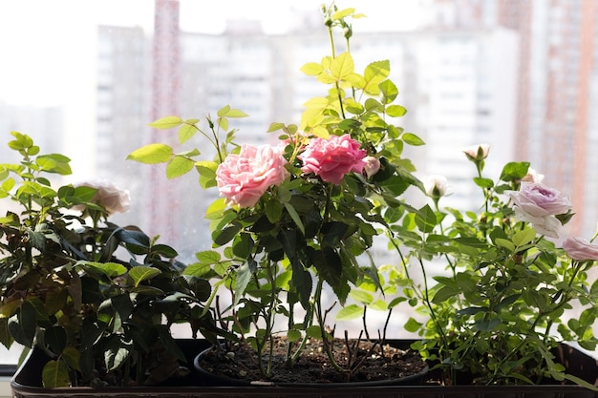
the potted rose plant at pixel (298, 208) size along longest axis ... 32 centimetres.
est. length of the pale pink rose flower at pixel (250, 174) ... 6 centimetres.
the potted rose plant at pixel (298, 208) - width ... 22 centimetres.
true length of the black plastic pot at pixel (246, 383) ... 19 centimetres.
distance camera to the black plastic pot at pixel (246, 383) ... 95 centimetres.
